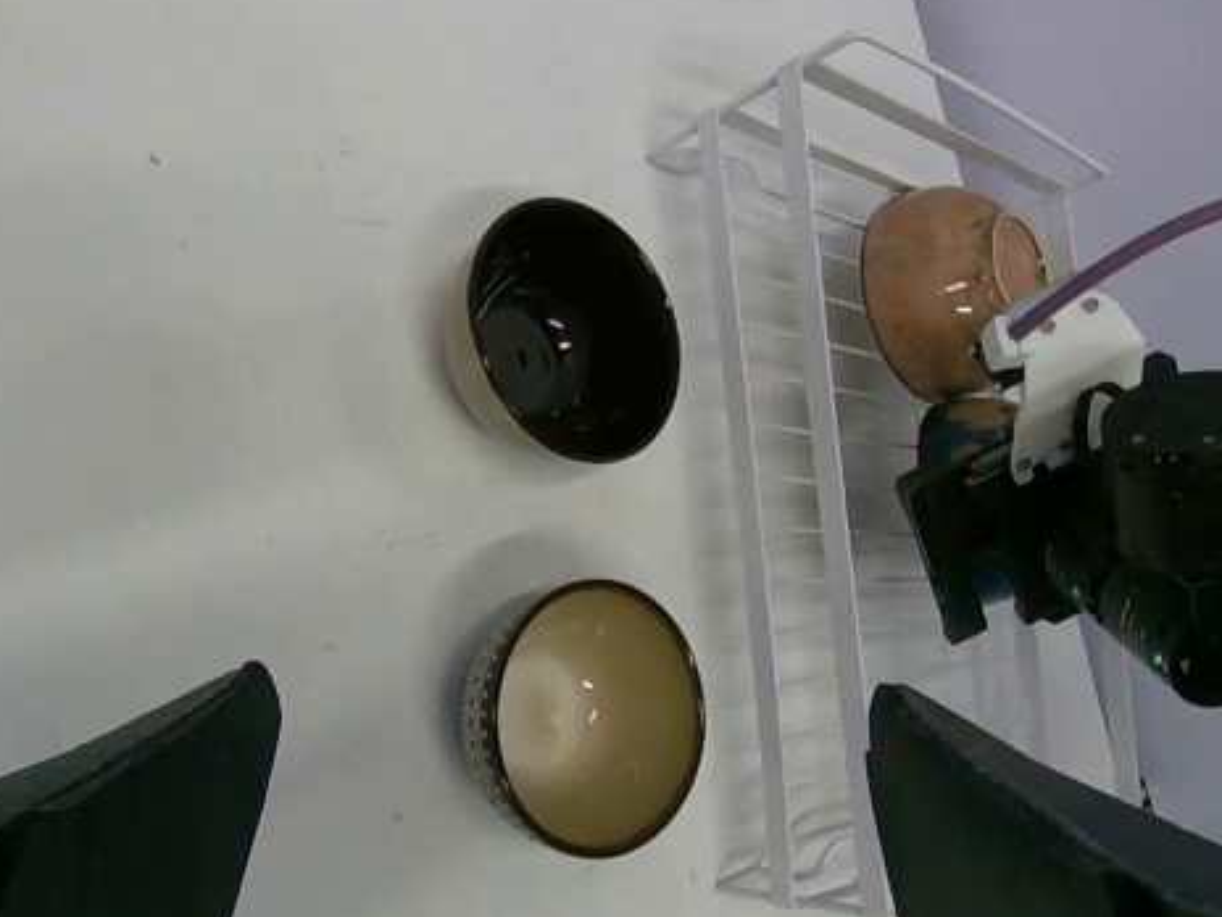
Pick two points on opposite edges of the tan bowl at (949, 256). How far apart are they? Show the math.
Actual size ≈ 11.0 cm
Edge pixels: (892, 371), (986, 197)
Apparent size = √((986 − 892)² + (371 − 197)²) = 198 px
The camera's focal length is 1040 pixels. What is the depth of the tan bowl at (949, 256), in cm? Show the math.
Depth = focal length × actual size / apparent size = 1040 × 11.0 / 198 = 57.8 cm
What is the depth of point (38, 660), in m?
0.340
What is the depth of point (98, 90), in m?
0.372
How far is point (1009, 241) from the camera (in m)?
0.585
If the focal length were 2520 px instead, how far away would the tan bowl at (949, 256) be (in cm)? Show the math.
Depth = focal length × actual size / apparent size = 2520 × 11.0 / 198 = 140.0 cm
